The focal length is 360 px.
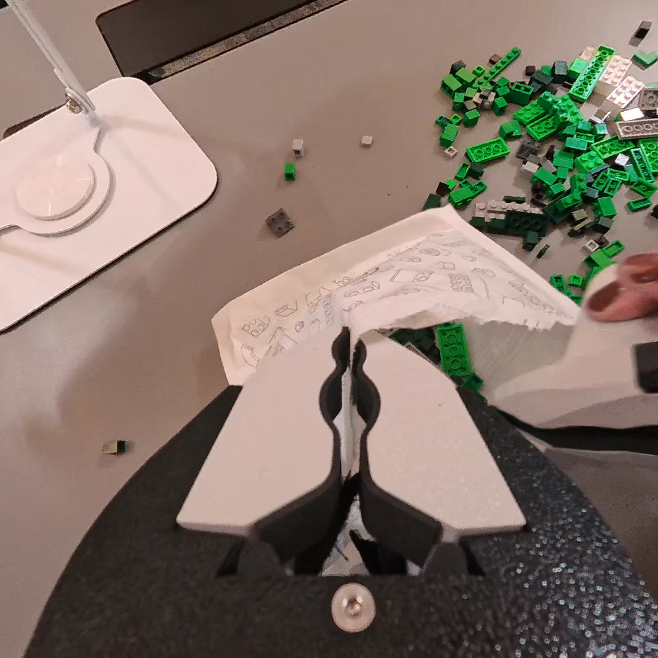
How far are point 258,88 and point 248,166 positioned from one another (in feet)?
0.284

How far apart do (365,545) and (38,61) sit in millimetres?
520

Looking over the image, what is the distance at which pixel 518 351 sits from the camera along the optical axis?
0.615 ft

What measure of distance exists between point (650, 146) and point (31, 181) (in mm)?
502

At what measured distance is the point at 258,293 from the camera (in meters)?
0.278

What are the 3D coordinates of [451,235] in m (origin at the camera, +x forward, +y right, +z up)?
(0.272, 0.094, 0.067)

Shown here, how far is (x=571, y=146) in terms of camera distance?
0.291 meters

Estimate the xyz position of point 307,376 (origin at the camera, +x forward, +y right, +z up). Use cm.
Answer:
(9.9, -0.5, -1.4)

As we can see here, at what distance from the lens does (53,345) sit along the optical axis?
0.284m

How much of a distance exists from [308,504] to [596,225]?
30.8 centimetres

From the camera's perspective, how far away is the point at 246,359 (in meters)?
0.262

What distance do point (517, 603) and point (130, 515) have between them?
64 millimetres

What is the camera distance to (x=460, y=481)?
6.8cm

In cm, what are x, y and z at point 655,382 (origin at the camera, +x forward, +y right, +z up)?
(9.0, 8.7, -1.5)

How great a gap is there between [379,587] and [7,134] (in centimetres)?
47.6

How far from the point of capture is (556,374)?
11.7 cm

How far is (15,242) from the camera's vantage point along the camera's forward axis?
1.033ft

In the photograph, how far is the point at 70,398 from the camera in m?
0.268
